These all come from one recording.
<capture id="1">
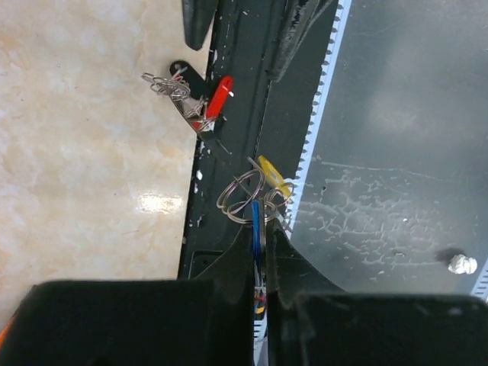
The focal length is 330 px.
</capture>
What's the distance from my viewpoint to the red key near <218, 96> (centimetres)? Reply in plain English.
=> The red key near <218, 96> sits 34.0 cm from the camera.
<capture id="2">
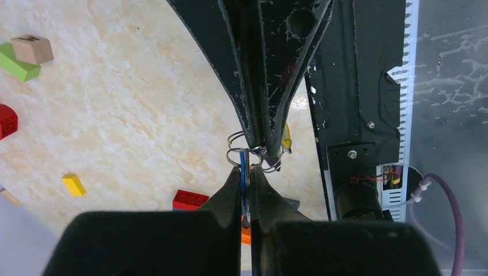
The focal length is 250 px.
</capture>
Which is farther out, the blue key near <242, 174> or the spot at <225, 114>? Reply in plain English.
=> Given the blue key near <242, 174> and the spot at <225, 114>, the farther one from the lens is the spot at <225, 114>.
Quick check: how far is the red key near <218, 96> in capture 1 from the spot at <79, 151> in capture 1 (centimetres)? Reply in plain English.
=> Between the red key near <218, 96> in capture 1 and the spot at <79, 151> in capture 1, the distance is 15.2 cm.
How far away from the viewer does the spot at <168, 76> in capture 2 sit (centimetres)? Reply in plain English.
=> In camera coordinates, the spot at <168, 76> in capture 2 has a depth of 36.1 cm.
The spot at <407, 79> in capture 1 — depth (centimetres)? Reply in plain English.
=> The camera's distance to the spot at <407, 79> in capture 1 comes out to 36.7 cm.
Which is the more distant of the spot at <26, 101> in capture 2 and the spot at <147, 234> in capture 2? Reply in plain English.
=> Depth comparison of the spot at <26, 101> in capture 2 and the spot at <147, 234> in capture 2: the farther is the spot at <26, 101> in capture 2.
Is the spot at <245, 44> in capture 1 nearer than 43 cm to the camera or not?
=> Yes.
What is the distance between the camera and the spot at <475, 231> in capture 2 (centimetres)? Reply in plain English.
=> Seen from the camera, the spot at <475, 231> in capture 2 lies at a depth of 44.0 cm.
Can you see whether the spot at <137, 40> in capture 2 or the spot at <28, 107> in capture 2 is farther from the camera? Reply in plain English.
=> Comparing the spot at <137, 40> in capture 2 with the spot at <28, 107> in capture 2, the object at greater depth is the spot at <28, 107> in capture 2.
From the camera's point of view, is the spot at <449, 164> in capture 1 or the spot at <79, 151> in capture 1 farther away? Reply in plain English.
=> Of the spot at <79, 151> in capture 1 and the spot at <449, 164> in capture 1, the more distant from the viewpoint is the spot at <449, 164> in capture 1.
